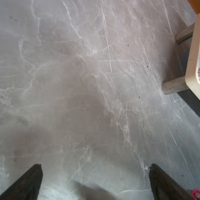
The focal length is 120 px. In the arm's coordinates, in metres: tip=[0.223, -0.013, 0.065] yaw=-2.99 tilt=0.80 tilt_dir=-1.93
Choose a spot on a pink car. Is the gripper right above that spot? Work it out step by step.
Pink car: pixel (198, 196)
Where the gripper would land: (72, 156)
Error right in the image ~ 0.210 m
Error up in the image ~ -0.071 m
Image right, in the arm's axes = (cos(yaw), sin(yaw)) = (cos(-2.99), sin(-2.99)) = (-0.989, -0.151)
Image up, in the arm's axes = (-sin(yaw), cos(yaw)) = (0.151, -0.989)
Move = error right * image right + error up * image up = 0.210 * (-0.989, -0.151) + (-0.071) * (0.151, -0.989) = (-0.218, 0.039) m
New position = tip + move = (0.223, -0.013) + (-0.218, 0.039) = (0.005, 0.026) m
Length of the move = sqrt((-0.218)**2 + 0.039**2) = 0.221 m
Lined up (within 0.02 m)? 0.221 >= 0.02, so no
